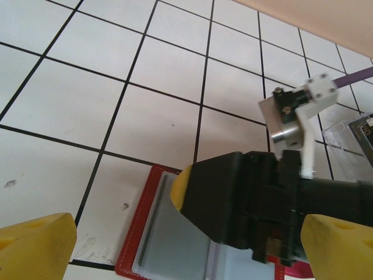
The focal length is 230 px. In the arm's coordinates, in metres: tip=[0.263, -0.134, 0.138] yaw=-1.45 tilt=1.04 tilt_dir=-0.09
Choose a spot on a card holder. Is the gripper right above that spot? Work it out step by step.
Card holder: pixel (166, 236)
Going straight down, the gripper lands at: (139, 253)
Gap right in the picture: about 0.023 m
Gap up in the picture: about 0.014 m
Picture right, in the arm's axes = (cos(yaw), sin(yaw)) = (cos(-1.45), sin(-1.45)) = (0.121, -0.993)
Picture up, in the arm's axes = (-sin(yaw), cos(yaw)) = (0.993, 0.121)
Move = gap right * picture right + gap up * picture up = 0.023 * (0.121, -0.993) + 0.014 * (0.993, 0.121) = (0.017, -0.021) m
Target = tip + move = (0.263, -0.134) + (0.017, -0.021) = (0.280, -0.155) m
Distance to move = sqrt(0.017^2 + (-0.021)^2) = 0.027 m
Lined up (within 0.02 m)? 0.027 >= 0.02, so no
